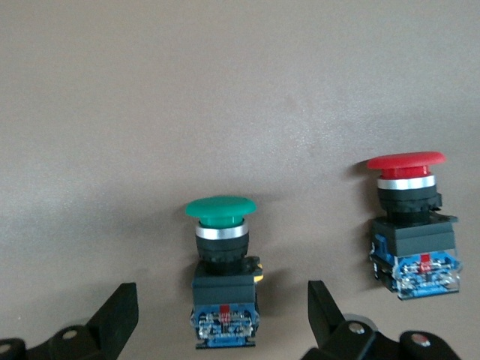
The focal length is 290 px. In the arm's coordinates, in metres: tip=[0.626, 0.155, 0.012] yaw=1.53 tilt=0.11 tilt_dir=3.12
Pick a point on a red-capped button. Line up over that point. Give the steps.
Red-capped button: at (408, 224)
Spot straight below the gripper: (222, 286)
Gap right in the picture: about 0.101 m
Gap up in the picture: about 0.034 m
Picture right, in the arm's axes = (cos(yaw), sin(yaw)) = (cos(1.53), sin(1.53)) = (0.041, 0.999)
Picture up, in the arm's axes = (-sin(yaw), cos(yaw)) = (-0.999, 0.041)
Move = gap right * picture right + gap up * picture up = 0.101 * (0.041, 0.999) + 0.034 * (-0.999, 0.041) = (-0.030, 0.102) m
New position = tip + move = (0.626, 0.155) + (-0.030, 0.102) = (0.596, 0.257) m
Length of the move = sqrt((-0.030)^2 + 0.102^2) = 0.106 m
Lined up before the move (within 0.02 m)? 0.106 >= 0.02, so no
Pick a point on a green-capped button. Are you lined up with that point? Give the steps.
Green-capped button: at (221, 263)
Spot straight below the gripper: (222, 286)
Gap right in the picture: about 0.000 m
Gap up in the picture: about 0.016 m
Picture right, in the arm's axes = (cos(yaw), sin(yaw)) = (cos(1.53), sin(1.53)) = (0.041, 0.999)
Picture up, in the arm's axes = (-sin(yaw), cos(yaw)) = (-0.999, 0.041)
Move = gap right * picture right + gap up * picture up = 0.000 * (0.041, 0.999) + 0.016 * (-0.999, 0.041) = (-0.016, 0.001) m
New position = tip + move = (0.626, 0.155) + (-0.016, 0.001) = (0.610, 0.156) m
Length of the move = sqrt((-0.016)^2 + 0.001^2) = 0.016 m
Lined up (within 0.02 m)? 0.016 < 0.02, so yes
